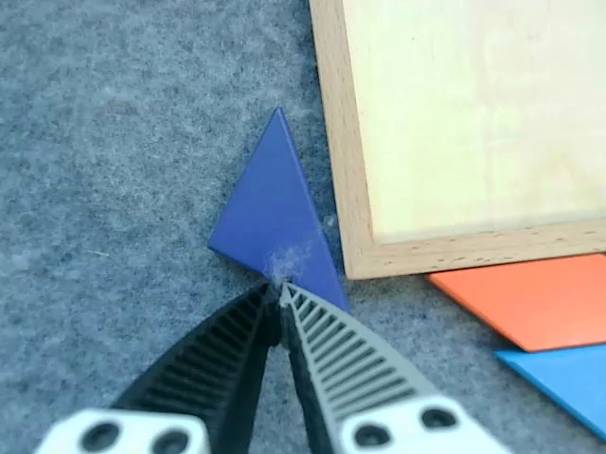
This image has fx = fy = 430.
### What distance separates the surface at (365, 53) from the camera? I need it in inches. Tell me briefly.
Roughly 5.0 inches.

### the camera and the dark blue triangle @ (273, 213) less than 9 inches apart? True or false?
true

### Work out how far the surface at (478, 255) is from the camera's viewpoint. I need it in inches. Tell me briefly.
It's about 4.7 inches away.

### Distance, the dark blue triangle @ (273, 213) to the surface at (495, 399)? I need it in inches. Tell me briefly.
Estimated: 3.3 inches.

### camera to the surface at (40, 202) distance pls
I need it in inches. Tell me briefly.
The surface at (40, 202) sits about 5.3 inches away.

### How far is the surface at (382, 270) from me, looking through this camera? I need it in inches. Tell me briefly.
Its depth is about 4.8 inches.

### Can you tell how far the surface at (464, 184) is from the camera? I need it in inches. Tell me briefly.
Somewhere near 4.9 inches.

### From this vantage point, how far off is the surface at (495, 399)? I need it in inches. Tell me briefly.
About 4.8 inches from the camera.

